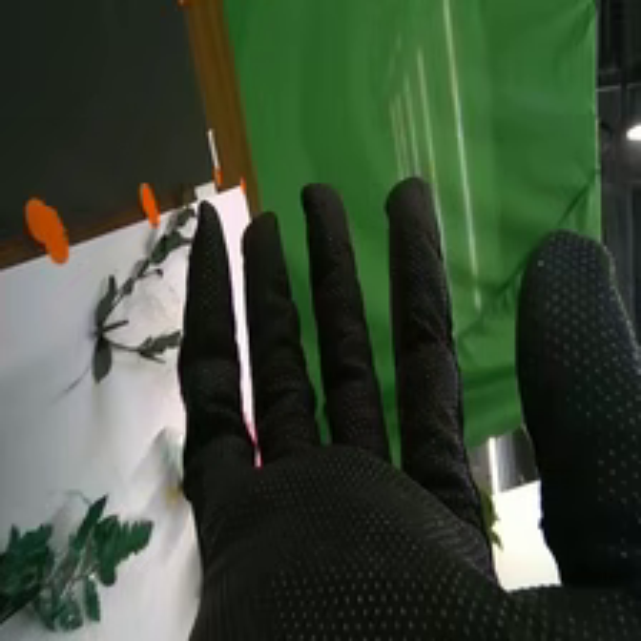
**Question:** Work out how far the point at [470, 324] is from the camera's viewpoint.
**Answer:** ~1288 mm

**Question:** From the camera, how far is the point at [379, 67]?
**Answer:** ~1222 mm

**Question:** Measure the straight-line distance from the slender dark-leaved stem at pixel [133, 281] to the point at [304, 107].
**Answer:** ~1156 mm

